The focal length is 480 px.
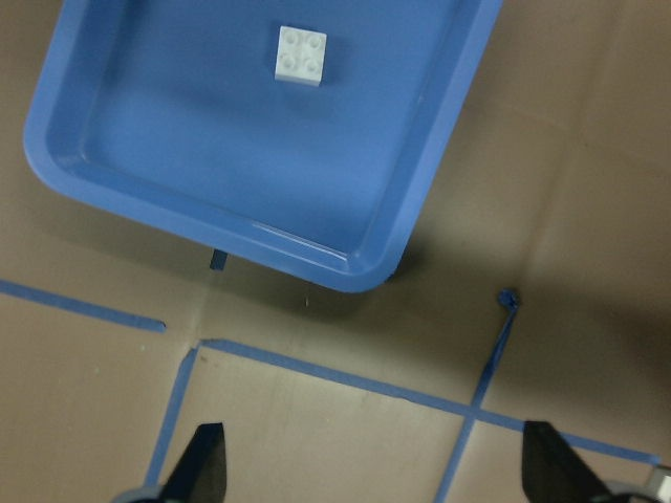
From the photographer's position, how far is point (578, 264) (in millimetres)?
425

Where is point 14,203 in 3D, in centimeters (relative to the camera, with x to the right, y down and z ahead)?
(-24.4, -3.5, 36.1)

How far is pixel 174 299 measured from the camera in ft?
1.267

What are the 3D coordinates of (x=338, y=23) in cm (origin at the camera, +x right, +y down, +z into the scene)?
(-0.1, -17.1, 36.5)

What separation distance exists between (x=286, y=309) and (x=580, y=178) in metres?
0.272

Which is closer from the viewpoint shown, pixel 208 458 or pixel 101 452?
pixel 208 458

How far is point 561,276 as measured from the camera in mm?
425

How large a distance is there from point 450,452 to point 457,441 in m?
0.012

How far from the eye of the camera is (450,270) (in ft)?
1.350

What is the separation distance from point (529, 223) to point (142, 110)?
0.323 meters

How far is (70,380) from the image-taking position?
38.7 cm

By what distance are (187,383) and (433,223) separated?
0.242m

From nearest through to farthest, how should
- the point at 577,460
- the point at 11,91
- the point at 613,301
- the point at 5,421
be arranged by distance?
the point at 577,460 → the point at 11,91 → the point at 5,421 → the point at 613,301

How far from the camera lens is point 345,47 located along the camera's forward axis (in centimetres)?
36.8

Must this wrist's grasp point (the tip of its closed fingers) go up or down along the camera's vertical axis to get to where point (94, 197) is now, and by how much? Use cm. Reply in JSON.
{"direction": "up", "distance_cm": 9.4}

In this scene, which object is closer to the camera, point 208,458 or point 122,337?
point 208,458

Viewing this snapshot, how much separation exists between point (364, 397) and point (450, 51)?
29.0cm

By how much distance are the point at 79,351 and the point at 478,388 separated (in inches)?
13.25

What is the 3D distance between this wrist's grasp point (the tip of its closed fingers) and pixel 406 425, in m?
0.290

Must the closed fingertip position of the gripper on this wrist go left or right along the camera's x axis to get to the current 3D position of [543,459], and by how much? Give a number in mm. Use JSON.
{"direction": "right", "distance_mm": 43}

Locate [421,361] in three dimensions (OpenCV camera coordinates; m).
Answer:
(0.071, 0.096, 0.422)

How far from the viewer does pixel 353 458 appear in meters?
0.429

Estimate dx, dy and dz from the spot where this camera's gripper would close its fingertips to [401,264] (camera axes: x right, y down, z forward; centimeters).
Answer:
(3.9, -4.7, 24.5)

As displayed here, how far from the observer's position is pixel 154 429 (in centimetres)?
40.1

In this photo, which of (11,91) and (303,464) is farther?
(303,464)

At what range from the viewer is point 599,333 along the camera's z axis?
0.439 metres

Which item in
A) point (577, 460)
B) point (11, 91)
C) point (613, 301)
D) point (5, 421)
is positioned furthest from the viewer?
point (613, 301)
